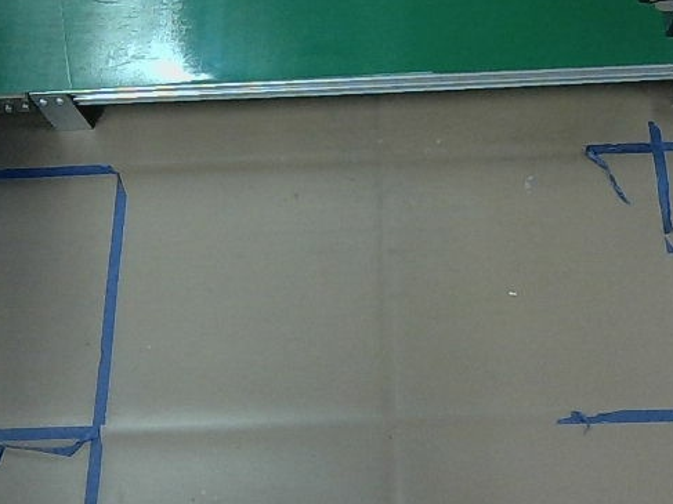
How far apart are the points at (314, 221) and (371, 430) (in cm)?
19.1
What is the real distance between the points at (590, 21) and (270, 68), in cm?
28.7
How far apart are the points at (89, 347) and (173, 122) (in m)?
0.22
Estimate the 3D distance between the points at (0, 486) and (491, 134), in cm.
51.5
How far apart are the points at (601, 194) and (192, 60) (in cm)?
38.4
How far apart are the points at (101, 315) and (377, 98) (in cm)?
31.7
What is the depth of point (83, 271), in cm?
85.9
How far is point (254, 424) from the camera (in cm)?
79.7
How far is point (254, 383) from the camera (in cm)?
80.6
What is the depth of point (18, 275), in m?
0.86
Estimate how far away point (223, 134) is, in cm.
90.3
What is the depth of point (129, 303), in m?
0.84
